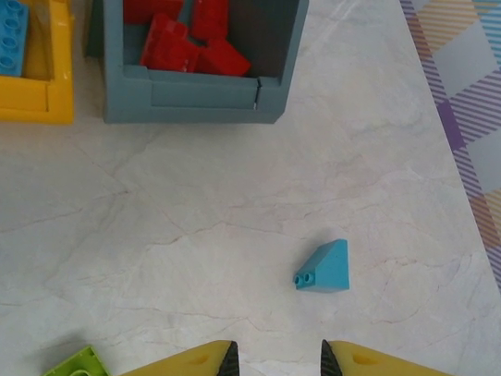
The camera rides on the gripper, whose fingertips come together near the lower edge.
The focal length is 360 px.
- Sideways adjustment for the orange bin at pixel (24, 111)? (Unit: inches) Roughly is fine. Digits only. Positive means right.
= -7
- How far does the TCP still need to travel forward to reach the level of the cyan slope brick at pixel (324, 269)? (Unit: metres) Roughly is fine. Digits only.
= 0.21
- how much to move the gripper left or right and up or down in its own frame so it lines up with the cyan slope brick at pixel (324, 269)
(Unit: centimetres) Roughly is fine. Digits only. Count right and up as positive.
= [+4, -11]
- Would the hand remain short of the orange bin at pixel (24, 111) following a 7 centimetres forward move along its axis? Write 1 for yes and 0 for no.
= 1
